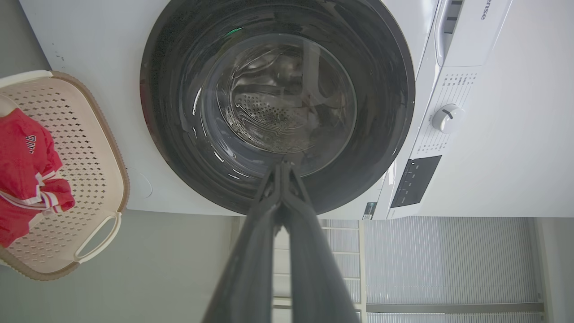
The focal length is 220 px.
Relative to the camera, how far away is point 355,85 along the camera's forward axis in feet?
1.308

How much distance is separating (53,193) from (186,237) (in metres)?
0.775

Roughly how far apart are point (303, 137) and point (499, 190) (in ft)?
1.890

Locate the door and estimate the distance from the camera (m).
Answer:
(180, 58), 0.372 m

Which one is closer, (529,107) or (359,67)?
(359,67)

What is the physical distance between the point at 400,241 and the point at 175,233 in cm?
181.3

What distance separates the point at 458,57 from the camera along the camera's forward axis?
379 millimetres

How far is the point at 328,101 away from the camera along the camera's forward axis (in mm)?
448

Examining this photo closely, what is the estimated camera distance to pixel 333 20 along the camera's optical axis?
333 millimetres

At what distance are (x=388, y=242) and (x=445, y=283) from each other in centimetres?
58.1

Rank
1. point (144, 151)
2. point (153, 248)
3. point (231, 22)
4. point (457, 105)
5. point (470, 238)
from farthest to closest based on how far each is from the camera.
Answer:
point (470, 238), point (153, 248), point (144, 151), point (457, 105), point (231, 22)

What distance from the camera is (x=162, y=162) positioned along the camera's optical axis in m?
0.532

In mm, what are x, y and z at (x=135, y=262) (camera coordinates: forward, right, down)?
(720, -499, 360)

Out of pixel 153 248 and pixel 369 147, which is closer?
pixel 369 147

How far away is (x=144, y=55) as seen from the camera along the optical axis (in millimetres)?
365

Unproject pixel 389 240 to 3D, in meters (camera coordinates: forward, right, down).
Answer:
(1.913, 0.907, 0.747)

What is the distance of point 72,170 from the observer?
0.463m

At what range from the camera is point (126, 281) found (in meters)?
0.676
